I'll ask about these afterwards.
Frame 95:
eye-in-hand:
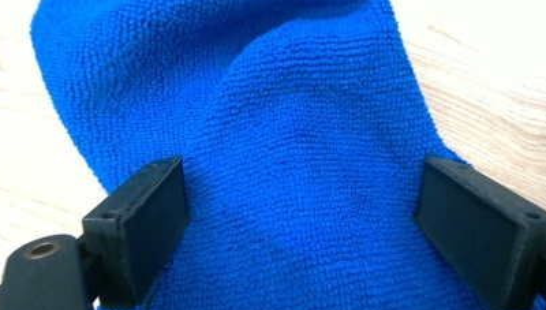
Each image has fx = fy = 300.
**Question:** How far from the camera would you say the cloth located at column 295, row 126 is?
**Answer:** 3.5 inches from the camera.

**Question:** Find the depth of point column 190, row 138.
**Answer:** I'd estimate 3.6 inches.

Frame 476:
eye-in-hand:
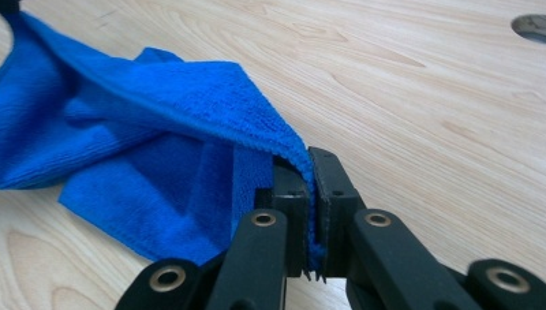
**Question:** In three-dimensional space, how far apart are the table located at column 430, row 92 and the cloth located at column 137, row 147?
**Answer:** 8.4 inches or so.

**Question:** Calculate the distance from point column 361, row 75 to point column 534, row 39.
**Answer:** Roughly 6.2 inches.

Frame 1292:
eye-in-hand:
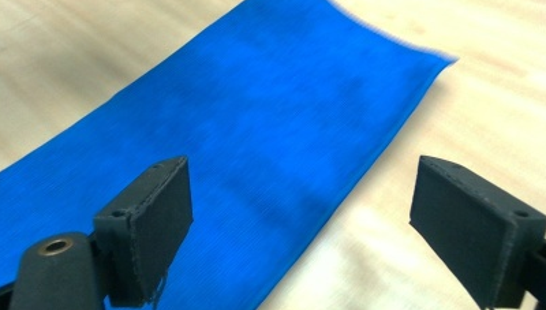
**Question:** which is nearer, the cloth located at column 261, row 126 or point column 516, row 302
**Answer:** Point column 516, row 302.

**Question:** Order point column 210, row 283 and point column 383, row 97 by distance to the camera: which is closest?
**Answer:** Point column 210, row 283 sits closer.

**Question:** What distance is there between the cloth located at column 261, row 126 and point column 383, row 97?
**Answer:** Looks like 3.2 inches.

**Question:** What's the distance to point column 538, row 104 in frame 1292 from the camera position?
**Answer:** 7.1 inches, roughly.

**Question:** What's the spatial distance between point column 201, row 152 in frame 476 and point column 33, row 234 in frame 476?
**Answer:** Around 4.5 inches, point to point.

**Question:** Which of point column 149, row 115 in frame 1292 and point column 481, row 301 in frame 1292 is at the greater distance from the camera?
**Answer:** Point column 149, row 115 in frame 1292, it's more distant.

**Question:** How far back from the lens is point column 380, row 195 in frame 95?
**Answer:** Close to 3.6 inches.

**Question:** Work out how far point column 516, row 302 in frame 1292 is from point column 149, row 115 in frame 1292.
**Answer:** roughly 7.5 inches

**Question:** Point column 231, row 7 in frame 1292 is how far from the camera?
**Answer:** It's roughly 9.7 inches from the lens.

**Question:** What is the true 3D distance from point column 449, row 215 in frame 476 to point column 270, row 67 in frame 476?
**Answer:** That's roughly 6.9 inches.

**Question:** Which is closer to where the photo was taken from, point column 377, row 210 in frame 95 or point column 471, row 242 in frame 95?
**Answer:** Going with point column 471, row 242 in frame 95.

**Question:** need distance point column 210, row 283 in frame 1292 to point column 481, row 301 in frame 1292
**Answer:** Estimated: 4.3 inches.

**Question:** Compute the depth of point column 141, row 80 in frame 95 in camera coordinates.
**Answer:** Maybe 3.6 inches.

